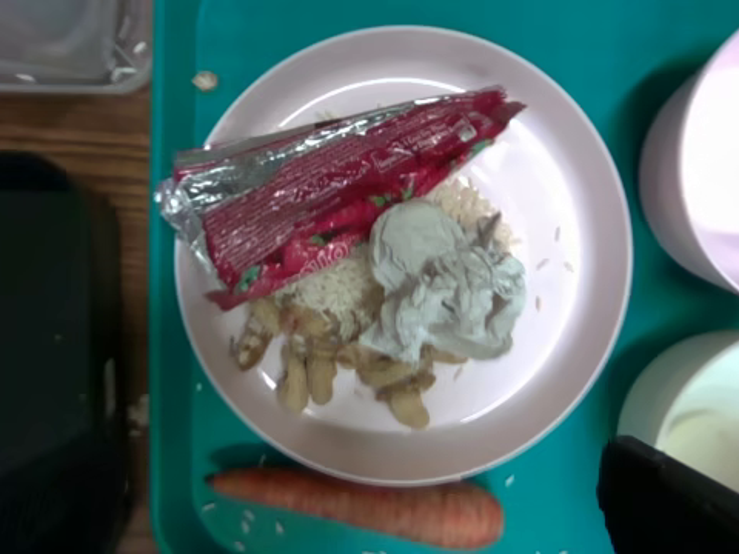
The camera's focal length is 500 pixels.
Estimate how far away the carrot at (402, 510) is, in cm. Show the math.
Real size: about 11.8 cm
Edges: (231, 497), (502, 519)
Size in the image = sqrt((502 - 231)^2 + (519 - 497)^2) = 272 px
Depth = focal length * real size / size in the image = 500 * 11.8 / 272 = 21.7 cm
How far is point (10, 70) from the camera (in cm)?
20.6
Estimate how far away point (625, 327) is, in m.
0.230
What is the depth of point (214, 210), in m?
0.175
